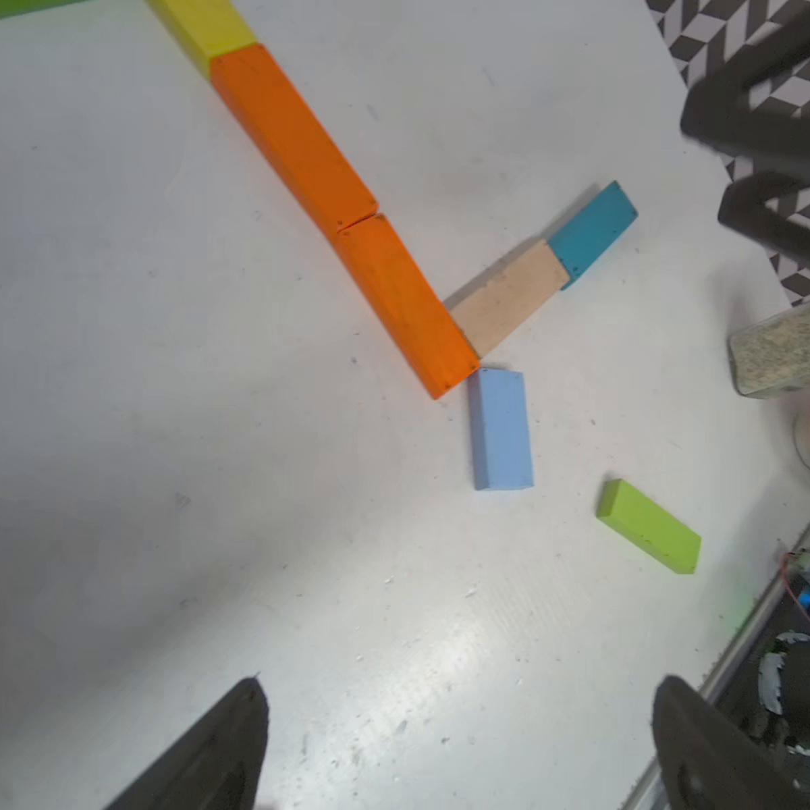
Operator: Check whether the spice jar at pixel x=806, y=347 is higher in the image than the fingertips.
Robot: yes
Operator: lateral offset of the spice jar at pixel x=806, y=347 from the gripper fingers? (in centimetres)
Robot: 25.6 to the right
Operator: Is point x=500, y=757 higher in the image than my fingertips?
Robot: no
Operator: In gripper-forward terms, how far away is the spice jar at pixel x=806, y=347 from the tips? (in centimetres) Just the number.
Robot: 24.1
